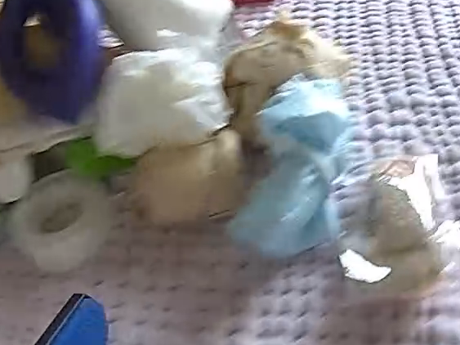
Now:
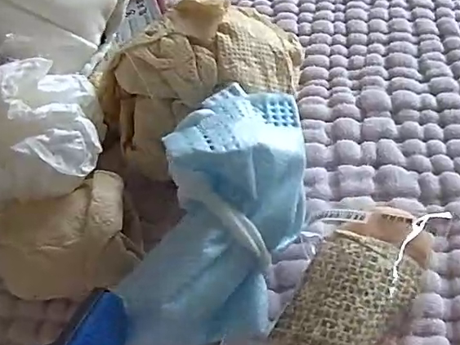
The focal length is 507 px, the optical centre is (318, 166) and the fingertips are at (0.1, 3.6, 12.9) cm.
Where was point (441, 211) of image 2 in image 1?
[448, 169]
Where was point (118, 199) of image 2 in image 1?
[239, 147]
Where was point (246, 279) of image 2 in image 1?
[321, 203]
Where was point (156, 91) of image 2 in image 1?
[261, 80]
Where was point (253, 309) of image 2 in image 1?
[327, 224]
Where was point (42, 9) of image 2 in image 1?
[177, 16]
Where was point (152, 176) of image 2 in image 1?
[247, 138]
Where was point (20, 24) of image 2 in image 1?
[163, 25]
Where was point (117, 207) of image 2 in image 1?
[237, 154]
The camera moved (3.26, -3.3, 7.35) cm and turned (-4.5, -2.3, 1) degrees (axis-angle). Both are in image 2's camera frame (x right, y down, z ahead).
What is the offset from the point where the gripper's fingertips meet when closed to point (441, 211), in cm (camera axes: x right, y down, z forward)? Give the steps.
In image 1: (448, 169)
Lens distortion: small
Without the rotation = (448, 169) rotated by (4.5, 2.3, -1) degrees = (470, 126)
Parallax in y = 126 − 211 = -85 px
Pixels from centre = 126 − 166 = -40 px
Depth = (focal length × move down − pixels from centre × move ahead) ÷ parallax = (507 × (-3.3) − (-40) × 7.35) ÷ (-85) = (-1673.1 − (-294)) ÷ (-85) = -1379.1 ÷ (-85) = 16.2 cm
Right of the camera = (x − centre x) × depth ÷ focal length = (441 − 318) × 16.2 ÷ 507 = 3.9 cm
Down from the camera = (y − centre y) × depth ÷ focal length = (211 − 166) × 16.2 ÷ 507 = 1.4 cm
From the fingertips = (right, down, depth) − fingertips = (3.9, 1.4, 16.2) − (0.1, 3.6, 12.9) = (3.8, -2.2, 3.3) cm
Would the fingertips close on that exact spot? no
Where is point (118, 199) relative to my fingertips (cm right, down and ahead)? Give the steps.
In image 1: (239, 147)
Lens distortion: too large to triangulate
Depth by eye ≈ 14.2 cm
Right of the camera ≈ -6.0 cm
Down from the camera ≈ 1.0 cm
From the fingertips = (right, down, depth) − fingertips = (-6.0, 1.0, 14.2) − (0.1, 3.6, 12.9) = (-6.1, -2.6, 1.3) cm
Would the fingertips close on that exact spot? no
